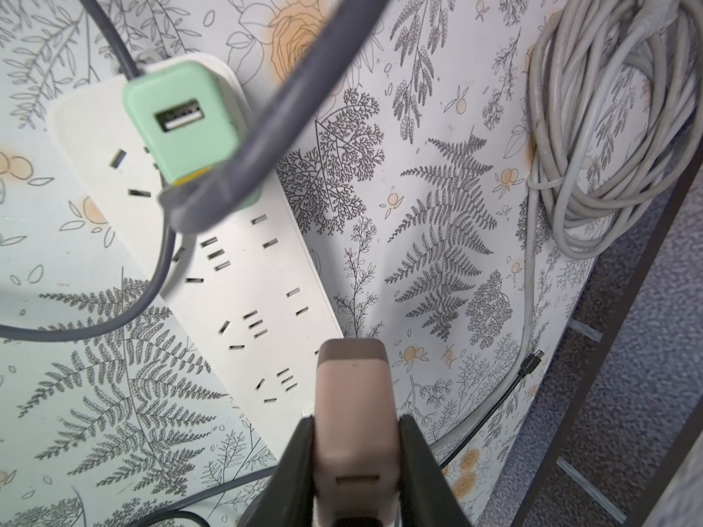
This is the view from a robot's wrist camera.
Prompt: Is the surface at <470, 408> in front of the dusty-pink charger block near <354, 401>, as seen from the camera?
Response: No.

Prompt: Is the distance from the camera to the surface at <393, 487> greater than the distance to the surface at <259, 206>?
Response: No.

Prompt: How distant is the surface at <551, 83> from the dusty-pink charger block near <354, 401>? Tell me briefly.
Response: Looks like 23.6 centimetres.

